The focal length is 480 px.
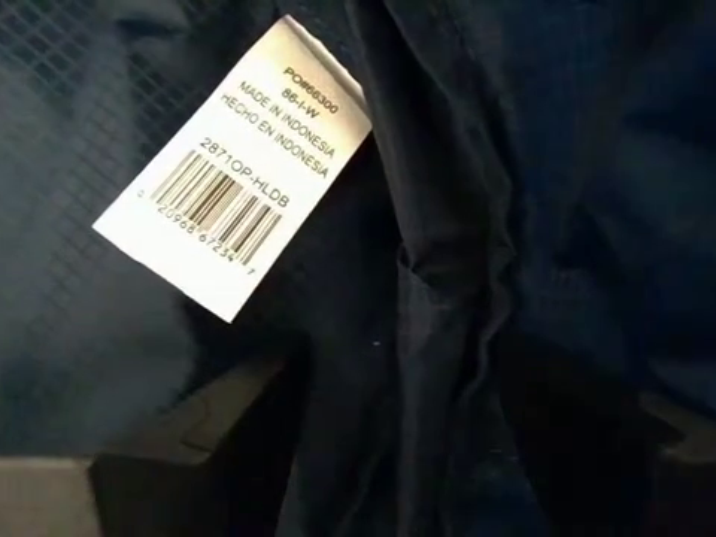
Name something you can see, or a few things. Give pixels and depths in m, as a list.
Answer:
- white barcode label (231, 164): 0.094 m

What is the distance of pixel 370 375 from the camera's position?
101 millimetres

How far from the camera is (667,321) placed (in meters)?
0.10

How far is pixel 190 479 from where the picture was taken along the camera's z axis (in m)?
0.05

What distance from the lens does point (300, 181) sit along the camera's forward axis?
97 mm

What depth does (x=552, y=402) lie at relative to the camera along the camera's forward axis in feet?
0.26

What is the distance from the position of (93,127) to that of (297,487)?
0.08 metres

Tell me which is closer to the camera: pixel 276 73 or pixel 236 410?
pixel 236 410

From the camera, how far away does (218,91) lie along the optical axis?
0.10 metres

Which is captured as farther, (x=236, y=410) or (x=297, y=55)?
(x=297, y=55)

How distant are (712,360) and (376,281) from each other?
71 millimetres

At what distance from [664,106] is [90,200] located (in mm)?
108

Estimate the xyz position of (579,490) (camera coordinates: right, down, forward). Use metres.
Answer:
(0.034, 0.034, 0.073)

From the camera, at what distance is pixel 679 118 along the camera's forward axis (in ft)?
0.30

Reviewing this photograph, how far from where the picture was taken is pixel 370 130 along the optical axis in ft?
0.33

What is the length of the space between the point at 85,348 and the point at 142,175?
0.03 meters

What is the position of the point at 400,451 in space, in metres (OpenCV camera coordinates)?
(0.009, 0.038, 0.099)
